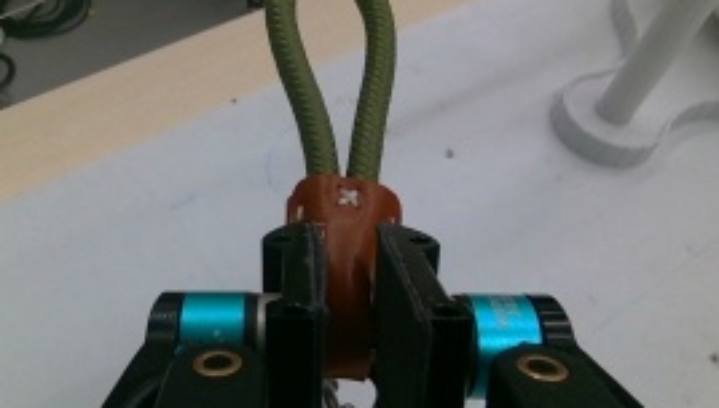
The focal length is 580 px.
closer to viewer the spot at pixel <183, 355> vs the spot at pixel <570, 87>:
the spot at pixel <183, 355>
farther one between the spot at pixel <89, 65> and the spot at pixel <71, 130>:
the spot at pixel <89, 65>
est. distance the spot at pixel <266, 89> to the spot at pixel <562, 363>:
288 millimetres
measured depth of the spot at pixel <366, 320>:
96 millimetres
